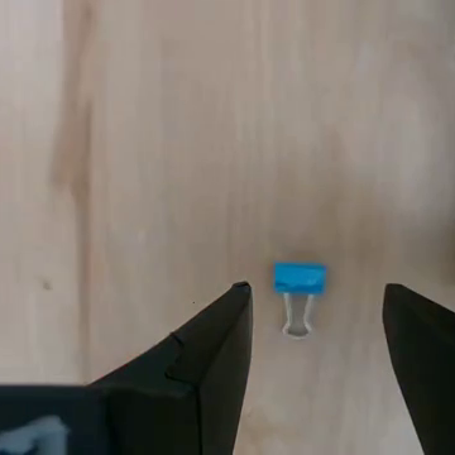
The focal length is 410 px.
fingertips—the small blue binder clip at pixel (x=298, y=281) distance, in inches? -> 0.7 inches
